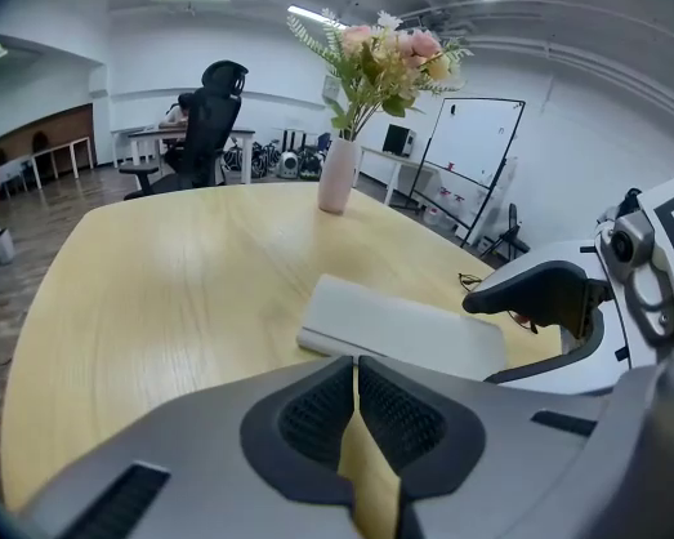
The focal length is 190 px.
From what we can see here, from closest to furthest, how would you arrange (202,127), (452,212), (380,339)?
1. (380,339)
2. (202,127)
3. (452,212)

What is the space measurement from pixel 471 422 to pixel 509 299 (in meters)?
0.120

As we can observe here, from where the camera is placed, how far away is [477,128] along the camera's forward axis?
5.295ft

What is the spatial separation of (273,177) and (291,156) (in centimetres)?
47.7

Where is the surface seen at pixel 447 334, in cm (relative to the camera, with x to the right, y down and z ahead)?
(8.2, 5.0, 12.9)

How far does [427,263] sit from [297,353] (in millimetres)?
222

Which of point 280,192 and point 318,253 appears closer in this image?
point 318,253

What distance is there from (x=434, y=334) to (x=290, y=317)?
0.116 m

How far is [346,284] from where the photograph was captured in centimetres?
15.9

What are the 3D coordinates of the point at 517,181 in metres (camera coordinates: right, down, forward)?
(2.672, -1.318, 2.063)

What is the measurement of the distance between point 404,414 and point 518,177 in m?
3.602

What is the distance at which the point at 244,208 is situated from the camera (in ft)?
1.032

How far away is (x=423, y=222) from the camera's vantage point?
2.962m

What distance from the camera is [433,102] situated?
2.764 metres

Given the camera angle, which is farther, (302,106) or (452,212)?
(302,106)

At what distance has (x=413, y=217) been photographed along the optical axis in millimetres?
3011

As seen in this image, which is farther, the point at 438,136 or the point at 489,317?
the point at 438,136

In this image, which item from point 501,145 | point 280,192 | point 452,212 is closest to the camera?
point 280,192

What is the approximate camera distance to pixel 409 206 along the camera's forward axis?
324.0 cm

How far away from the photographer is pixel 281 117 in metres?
3.994

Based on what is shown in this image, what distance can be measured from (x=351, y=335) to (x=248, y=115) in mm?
5334

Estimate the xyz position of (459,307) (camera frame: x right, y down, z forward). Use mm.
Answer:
(143, 46, 203)

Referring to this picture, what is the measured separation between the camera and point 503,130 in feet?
4.374
